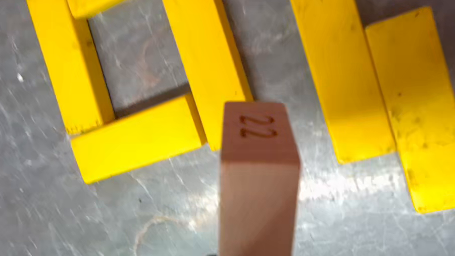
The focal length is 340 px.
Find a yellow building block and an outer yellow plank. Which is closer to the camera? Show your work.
Yellow building block: at (402, 39), depth ≈ 16.2 cm
Outer yellow plank: at (156, 134), depth ≈ 20.4 cm
Comparison: 16.2 < 20.4
Closer: yellow building block
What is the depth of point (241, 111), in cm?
8.1
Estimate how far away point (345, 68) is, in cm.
17.1
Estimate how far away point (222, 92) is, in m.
0.191
